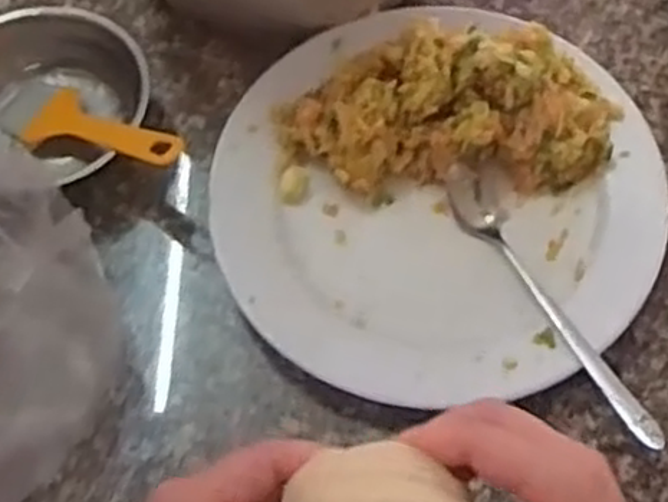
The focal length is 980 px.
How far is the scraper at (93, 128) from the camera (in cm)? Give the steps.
Edge pixels: (23, 126), (184, 150)
Physical size ≈ 9.0 cm
Size in the image = √((184 − 23)² + (150 − 126)²) = 163 px
Depth = focal length × physical size ÷ size in the image = 980 × 9.0 ÷ 163 = 54.1 cm
